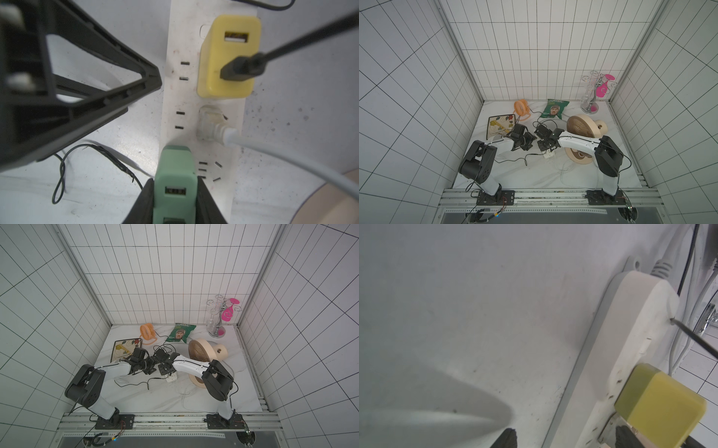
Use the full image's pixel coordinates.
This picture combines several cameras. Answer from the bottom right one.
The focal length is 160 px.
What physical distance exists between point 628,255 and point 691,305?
0.276 m

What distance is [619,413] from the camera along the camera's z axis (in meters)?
0.131

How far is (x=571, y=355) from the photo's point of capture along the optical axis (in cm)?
11.0

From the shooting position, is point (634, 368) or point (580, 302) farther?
point (634, 368)

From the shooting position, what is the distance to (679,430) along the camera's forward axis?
4.01 inches

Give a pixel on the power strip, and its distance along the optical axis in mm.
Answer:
(634, 314), 89 mm

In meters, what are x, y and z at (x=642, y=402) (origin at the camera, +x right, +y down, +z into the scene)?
(0.081, 0.048, 0.118)

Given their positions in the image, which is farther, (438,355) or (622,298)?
(622,298)

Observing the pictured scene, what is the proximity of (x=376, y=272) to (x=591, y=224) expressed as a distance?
7.6 cm

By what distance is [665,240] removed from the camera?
0.378 feet

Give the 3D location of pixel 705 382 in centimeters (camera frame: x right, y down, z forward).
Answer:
(60.0, 15.5, 52.1)

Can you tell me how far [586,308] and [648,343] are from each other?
6.8 cm

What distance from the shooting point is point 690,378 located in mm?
552

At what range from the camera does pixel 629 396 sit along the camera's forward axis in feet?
0.410

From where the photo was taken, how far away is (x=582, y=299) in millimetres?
91

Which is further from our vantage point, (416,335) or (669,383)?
(669,383)

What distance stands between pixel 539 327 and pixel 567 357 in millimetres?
36

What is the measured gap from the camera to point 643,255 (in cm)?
10.6
